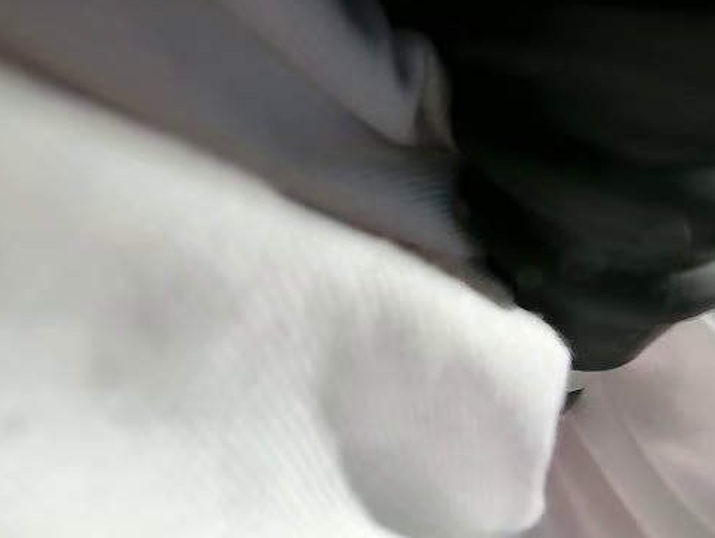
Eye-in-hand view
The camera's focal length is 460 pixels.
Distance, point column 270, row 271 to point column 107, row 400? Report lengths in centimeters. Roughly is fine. 3 cm
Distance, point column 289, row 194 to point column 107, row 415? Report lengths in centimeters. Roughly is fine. 4 cm
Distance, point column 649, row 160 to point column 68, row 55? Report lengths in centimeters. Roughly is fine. 7 cm
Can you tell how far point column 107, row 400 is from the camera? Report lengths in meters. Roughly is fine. 0.07 m
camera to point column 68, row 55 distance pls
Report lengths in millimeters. 60 mm
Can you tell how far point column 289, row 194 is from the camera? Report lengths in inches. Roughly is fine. 3 in
